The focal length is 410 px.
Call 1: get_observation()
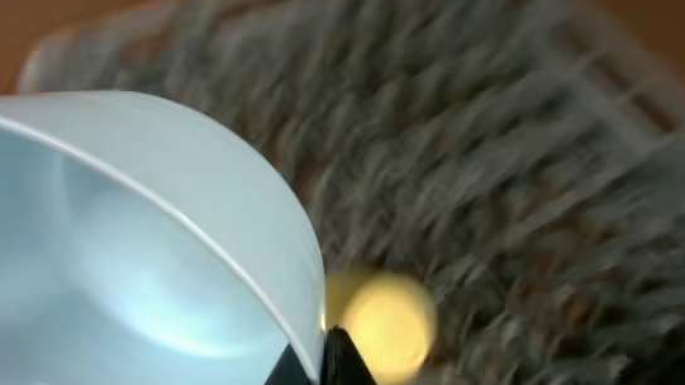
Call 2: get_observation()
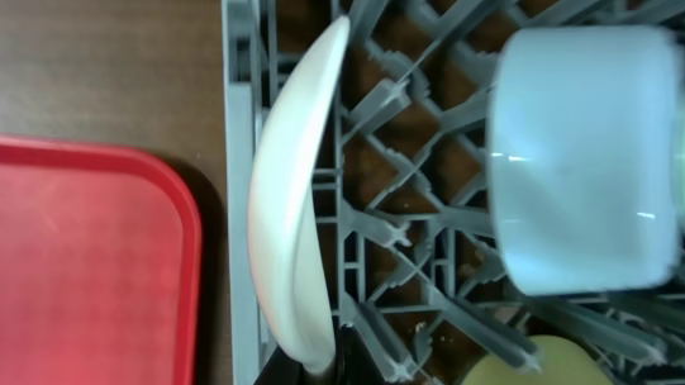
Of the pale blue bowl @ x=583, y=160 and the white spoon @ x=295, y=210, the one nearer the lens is the white spoon.
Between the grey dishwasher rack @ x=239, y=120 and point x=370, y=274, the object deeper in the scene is point x=370, y=274.
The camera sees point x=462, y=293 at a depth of 244 mm.
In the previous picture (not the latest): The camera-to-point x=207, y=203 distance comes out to 77 mm.
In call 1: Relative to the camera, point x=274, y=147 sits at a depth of 383 mm.
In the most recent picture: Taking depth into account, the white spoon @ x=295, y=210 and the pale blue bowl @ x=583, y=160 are 115 mm apart.
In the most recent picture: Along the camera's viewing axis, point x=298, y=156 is 74 mm out.
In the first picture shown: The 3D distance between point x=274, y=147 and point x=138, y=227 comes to 253 mm.
